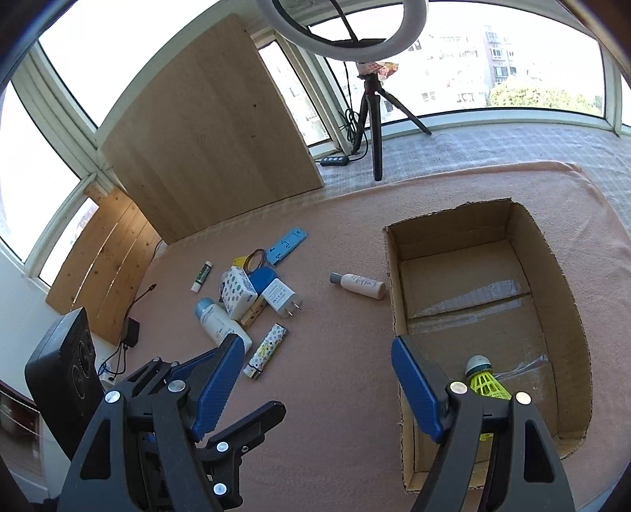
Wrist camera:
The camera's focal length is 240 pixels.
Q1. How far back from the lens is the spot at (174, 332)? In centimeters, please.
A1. Approximately 42.2 cm

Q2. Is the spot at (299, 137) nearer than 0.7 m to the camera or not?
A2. Yep

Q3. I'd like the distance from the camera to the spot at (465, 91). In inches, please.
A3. Approximately 14.2 in

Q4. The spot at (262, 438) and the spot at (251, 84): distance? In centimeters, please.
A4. Approximately 49.0 cm

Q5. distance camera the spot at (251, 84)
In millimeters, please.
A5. Approximately 325 mm

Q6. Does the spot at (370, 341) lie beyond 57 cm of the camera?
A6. Nope

